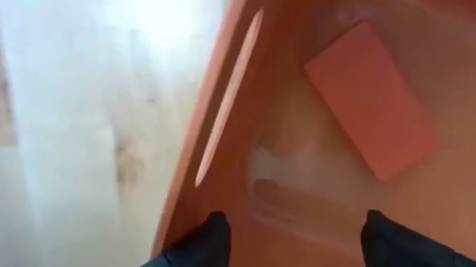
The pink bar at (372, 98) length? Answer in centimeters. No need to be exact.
Probably 7 centimeters.

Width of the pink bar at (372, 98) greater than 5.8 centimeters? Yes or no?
No.

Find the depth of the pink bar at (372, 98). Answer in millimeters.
The depth is 138 millimeters.

